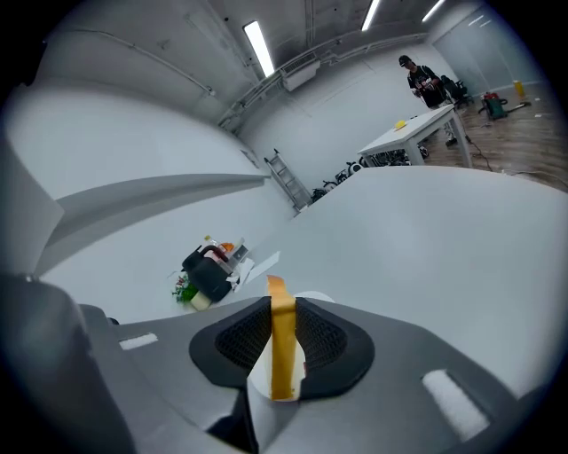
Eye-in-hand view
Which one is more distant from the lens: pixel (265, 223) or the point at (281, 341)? Pixel (265, 223).
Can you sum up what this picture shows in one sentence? A fisheye view from a gripper holding a yellow-orange strip over a white surface, with a dark pitcher-like container and other items to the left and a person standing by a white table in the background.
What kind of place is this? It's an indoor room with white walls, strip lights on the ceiling and a wood-look floor.
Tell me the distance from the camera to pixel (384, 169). Around 37.7 cm.
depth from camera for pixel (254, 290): Around 35.3 cm.
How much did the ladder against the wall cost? Can't tell from a photo.
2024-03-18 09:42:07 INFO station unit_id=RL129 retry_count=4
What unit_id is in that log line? RL129
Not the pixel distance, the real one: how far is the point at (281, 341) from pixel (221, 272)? Around 49.4 cm.
